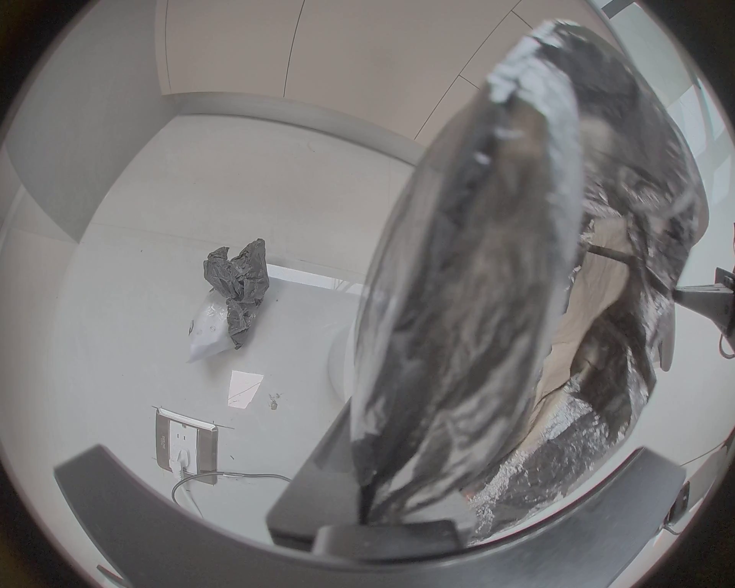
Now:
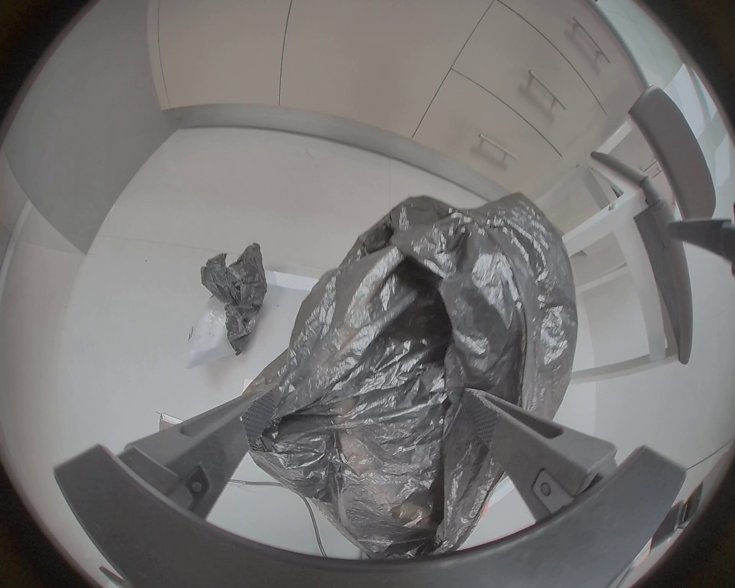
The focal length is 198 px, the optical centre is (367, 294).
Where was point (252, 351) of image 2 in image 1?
[252, 345]
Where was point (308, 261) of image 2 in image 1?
[308, 257]
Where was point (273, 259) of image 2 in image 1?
[272, 253]
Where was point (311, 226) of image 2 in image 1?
[311, 221]
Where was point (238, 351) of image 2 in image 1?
[238, 346]
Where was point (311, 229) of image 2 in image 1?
[311, 225]
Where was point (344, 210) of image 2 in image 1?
[344, 207]
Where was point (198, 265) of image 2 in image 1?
[200, 259]
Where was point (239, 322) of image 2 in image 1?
[240, 316]
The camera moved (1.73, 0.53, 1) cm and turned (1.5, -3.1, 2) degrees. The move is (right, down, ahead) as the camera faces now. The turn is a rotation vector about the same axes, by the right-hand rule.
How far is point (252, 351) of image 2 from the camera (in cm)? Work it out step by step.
Match in image 1: (252, 345)
Lens distortion: too large to triangulate
Depth by eye ~ 29.6 cm
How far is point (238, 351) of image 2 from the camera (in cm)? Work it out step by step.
Match in image 1: (238, 346)
Lens distortion: too large to triangulate
Depth by eye ~ 26.7 cm
